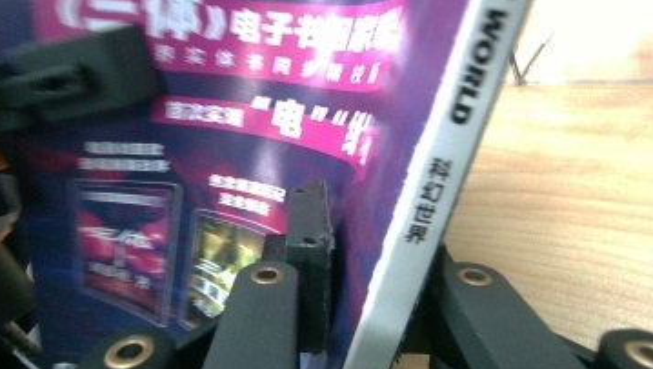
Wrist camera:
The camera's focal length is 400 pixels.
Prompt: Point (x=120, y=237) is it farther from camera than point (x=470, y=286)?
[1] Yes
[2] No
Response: 1

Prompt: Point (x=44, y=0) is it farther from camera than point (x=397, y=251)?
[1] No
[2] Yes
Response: 2

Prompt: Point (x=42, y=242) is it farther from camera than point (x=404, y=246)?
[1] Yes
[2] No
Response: 1

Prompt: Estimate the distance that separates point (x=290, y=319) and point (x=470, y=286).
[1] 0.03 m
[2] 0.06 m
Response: 1

